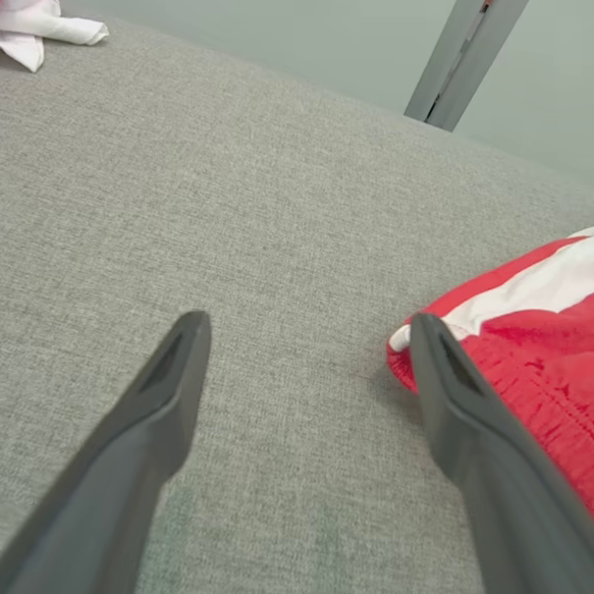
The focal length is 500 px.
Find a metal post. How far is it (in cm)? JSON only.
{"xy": [479, 34], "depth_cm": 59.9}
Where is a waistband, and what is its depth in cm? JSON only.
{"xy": [560, 429], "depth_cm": 15.1}
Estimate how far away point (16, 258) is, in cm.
18.6
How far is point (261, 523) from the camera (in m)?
0.153
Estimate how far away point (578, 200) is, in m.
0.358
